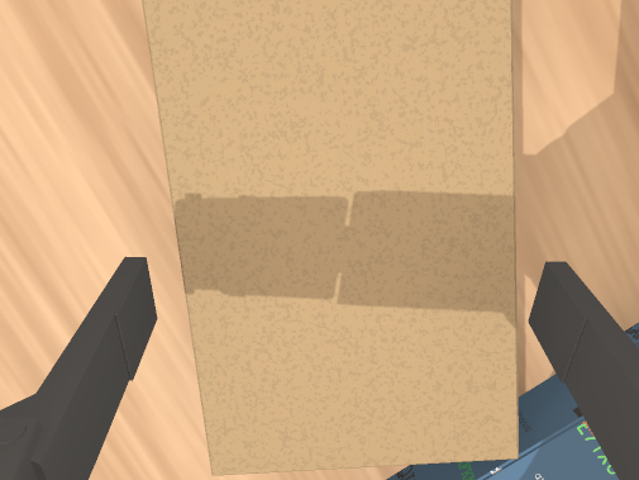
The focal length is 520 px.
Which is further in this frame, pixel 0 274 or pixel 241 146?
pixel 0 274

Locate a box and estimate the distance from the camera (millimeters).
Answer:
(344, 224), 153 millimeters

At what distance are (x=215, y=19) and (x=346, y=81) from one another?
0.040 m

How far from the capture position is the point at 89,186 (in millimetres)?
184

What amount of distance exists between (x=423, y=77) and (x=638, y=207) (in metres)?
0.093

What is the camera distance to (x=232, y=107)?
0.148m

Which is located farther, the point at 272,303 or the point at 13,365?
the point at 13,365

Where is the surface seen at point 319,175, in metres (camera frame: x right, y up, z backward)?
(0.000, 0.019, -0.151)

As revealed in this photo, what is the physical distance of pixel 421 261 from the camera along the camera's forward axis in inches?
6.08

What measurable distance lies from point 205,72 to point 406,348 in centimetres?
10.1

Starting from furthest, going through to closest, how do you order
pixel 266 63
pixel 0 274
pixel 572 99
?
pixel 0 274, pixel 572 99, pixel 266 63

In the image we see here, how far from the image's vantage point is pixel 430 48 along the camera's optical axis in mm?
142

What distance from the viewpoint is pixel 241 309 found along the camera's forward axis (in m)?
0.160

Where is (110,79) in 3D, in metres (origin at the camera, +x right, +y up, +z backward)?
(-0.071, 0.054, -0.176)

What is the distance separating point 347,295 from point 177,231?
0.055 meters

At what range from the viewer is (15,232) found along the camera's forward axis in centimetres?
18.8

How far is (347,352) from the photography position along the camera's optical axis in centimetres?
16.1

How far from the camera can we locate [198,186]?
0.501 feet
